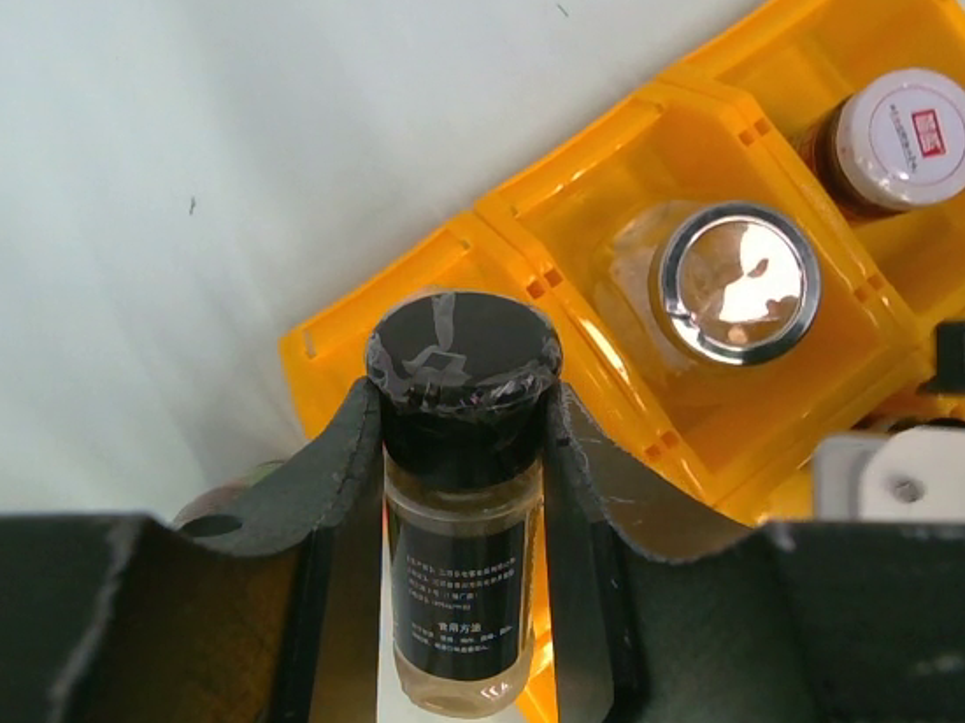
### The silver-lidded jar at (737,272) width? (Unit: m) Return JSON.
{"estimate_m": 0.071}

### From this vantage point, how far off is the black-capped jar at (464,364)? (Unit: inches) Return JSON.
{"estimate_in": 5.4}

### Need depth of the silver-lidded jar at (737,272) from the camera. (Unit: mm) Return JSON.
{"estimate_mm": 284}

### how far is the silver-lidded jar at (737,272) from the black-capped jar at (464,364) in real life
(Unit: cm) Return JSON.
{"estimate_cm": 18.5}

